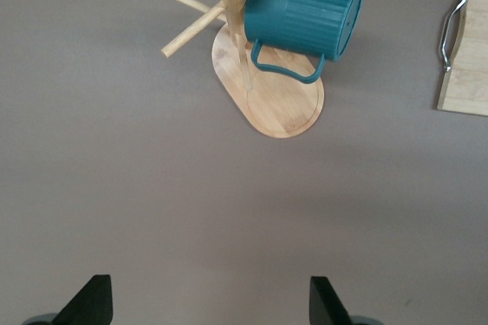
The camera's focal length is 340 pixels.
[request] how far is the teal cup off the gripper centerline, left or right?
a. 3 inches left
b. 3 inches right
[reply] b. 3 inches right
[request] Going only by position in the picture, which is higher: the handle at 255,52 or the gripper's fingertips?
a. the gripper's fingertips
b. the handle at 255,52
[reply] b. the handle at 255,52
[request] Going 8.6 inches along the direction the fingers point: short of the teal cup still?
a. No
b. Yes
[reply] a. No
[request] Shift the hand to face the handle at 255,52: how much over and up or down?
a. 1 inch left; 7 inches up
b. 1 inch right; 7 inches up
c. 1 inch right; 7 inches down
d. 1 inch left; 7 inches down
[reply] b. 1 inch right; 7 inches up
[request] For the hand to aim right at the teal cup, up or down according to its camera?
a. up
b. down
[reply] a. up
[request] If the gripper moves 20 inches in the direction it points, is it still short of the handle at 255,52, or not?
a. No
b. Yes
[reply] a. No
